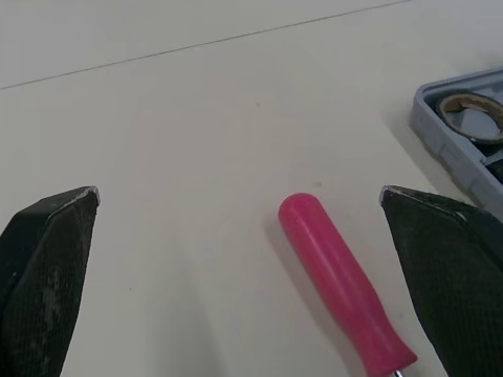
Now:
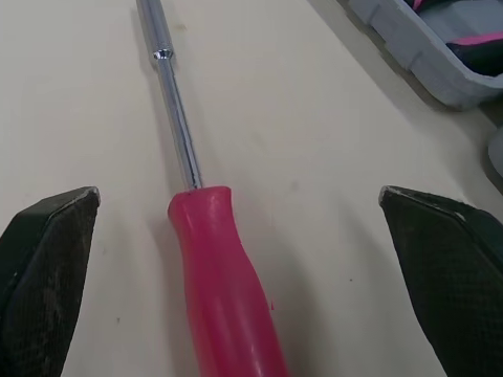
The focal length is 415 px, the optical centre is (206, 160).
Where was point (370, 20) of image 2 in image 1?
[470, 187]
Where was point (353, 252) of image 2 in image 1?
[449, 375]
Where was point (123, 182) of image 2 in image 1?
[274, 294]
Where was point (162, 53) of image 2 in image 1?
hidden
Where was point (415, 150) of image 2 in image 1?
out of view
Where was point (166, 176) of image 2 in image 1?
[304, 293]
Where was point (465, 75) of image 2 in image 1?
out of view
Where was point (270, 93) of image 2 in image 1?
[384, 239]
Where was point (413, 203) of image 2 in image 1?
on the gripper
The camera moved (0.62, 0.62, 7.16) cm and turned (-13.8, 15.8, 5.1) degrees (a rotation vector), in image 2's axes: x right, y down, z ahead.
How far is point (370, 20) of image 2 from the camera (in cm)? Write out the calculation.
In image 1: (470, 187)
Lens distortion: small
With the camera's turn undone = (470, 187) rotated by (13.8, -15.8, -5.1) degrees = (330, 72)
Shift in y = 72 - 20 = 52 px
Pixels from centre = 72 - 160 = -88 px
Depth = (focal length * move down - pixels from centre * move ahead) / shift = (415 * 0.62 - (-88) * 7.16) / 52 = (257.3 - (-630.08)) / 52 = 887.38 / 52 = 17.1 cm
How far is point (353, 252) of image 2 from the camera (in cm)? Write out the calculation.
In image 1: (449, 375)
Lens distortion: small
With the camera's turn undone = (449, 375) rotated by (13.8, -15.8, -5.1) degrees = (312, 231)
Shift in x = 312 - 353 = -41 px
Pixels from centre = 312 - 206 = 106 px
Depth = (focal length * move right - pixels from centre * move ahead) / shift = (415 * 0.62 - 106 * 7.16) / (-41) = (257.3 - 758.96) / (-41) = -501.66 / (-41) = 12.2 cm
